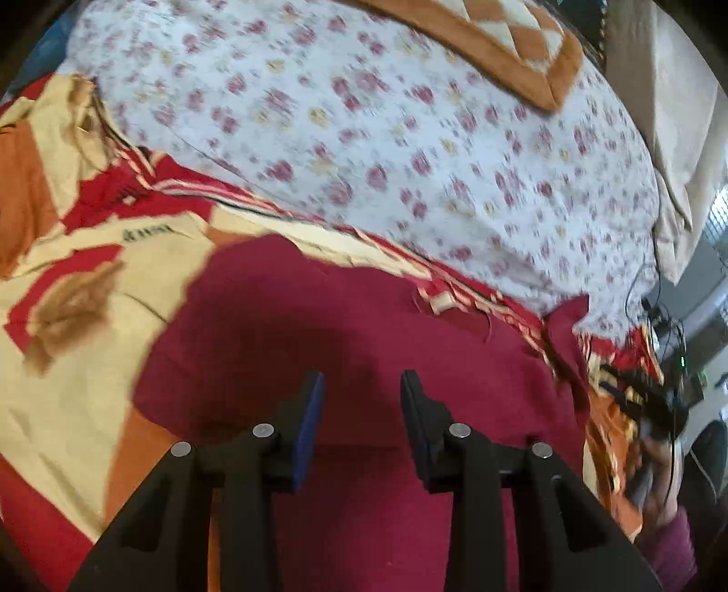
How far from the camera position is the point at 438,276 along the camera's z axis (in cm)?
35.3

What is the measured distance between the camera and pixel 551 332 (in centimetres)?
40.8

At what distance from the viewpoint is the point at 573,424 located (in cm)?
21.9

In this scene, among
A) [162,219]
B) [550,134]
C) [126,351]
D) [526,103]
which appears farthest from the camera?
[550,134]

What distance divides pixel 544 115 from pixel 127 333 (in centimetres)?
57.8

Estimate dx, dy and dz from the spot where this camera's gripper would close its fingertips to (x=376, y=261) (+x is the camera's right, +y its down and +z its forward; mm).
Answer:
(14, -85, 192)

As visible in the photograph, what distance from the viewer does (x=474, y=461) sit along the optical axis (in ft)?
0.211

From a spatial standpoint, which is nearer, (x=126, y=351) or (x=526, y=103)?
(x=126, y=351)

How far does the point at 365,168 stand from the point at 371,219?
0.213ft

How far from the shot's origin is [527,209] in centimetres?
37.1

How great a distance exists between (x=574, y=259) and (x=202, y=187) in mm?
615

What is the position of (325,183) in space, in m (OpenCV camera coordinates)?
(-0.046, -0.144, 0.308)

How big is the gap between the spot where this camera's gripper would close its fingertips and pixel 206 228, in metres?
0.219

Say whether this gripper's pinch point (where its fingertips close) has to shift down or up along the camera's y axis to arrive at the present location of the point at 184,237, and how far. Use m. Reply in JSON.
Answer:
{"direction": "up", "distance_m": 0.097}

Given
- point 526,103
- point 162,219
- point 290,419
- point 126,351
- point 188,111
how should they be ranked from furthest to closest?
1. point 526,103
2. point 188,111
3. point 162,219
4. point 126,351
5. point 290,419

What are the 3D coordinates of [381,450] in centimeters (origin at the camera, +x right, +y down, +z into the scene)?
(1.0, 8.2, 14.3)

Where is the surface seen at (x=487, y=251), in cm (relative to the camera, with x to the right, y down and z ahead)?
(17.7, -7.7, 37.1)

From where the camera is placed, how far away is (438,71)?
10.81 inches

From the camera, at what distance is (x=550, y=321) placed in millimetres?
429

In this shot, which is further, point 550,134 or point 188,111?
point 550,134

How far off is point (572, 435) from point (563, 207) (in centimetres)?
38.5

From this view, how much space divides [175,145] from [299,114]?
0.538 ft

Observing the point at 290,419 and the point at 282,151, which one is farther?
the point at 282,151

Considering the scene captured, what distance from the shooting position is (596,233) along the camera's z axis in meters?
0.433

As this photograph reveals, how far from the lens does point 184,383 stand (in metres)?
0.113

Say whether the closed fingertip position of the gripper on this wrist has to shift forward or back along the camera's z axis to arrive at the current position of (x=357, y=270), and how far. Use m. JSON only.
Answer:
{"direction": "forward", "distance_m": 0.138}

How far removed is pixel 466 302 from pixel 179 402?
340mm
